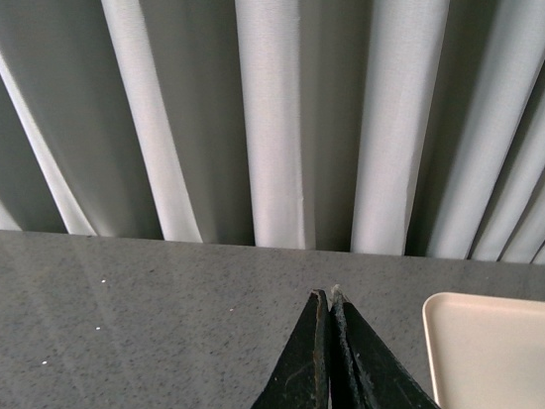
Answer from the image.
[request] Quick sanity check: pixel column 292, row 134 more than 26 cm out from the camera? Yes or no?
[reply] Yes
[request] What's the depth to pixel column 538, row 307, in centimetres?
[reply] 42.2 cm
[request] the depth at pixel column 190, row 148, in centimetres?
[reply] 46.2 cm
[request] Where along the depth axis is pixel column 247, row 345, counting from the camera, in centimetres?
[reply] 40.2 cm
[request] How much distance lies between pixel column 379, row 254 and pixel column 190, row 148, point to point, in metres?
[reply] 0.278 m
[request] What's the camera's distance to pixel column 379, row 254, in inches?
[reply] 20.6 in
